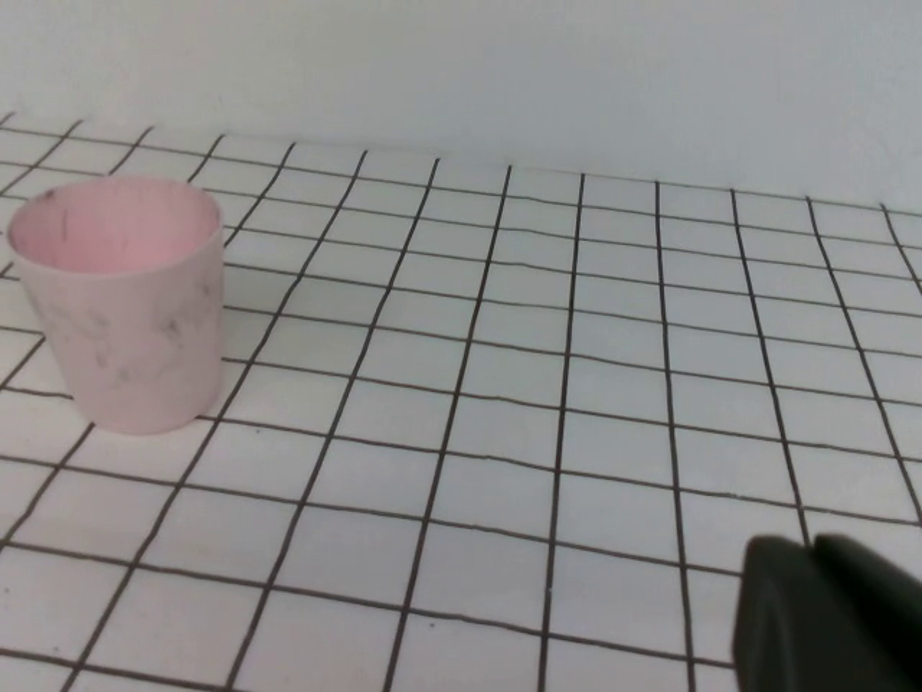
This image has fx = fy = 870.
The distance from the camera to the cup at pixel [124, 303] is 30.4 cm.
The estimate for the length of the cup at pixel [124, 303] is 10.1 cm.
